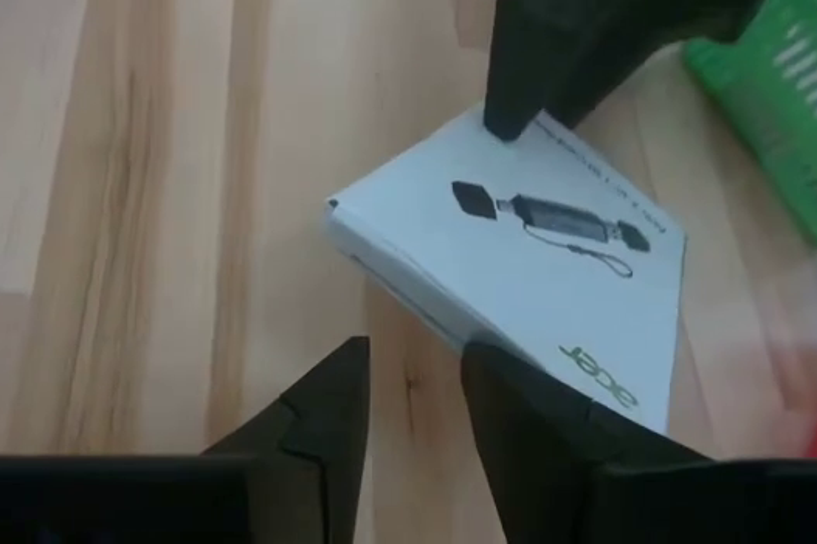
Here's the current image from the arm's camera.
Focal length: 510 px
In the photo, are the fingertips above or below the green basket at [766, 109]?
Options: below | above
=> below
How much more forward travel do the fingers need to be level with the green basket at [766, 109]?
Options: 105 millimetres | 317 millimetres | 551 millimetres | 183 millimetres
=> 105 millimetres
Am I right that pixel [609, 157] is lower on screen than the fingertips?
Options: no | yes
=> no
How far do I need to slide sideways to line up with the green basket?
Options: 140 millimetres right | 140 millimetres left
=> 140 millimetres right
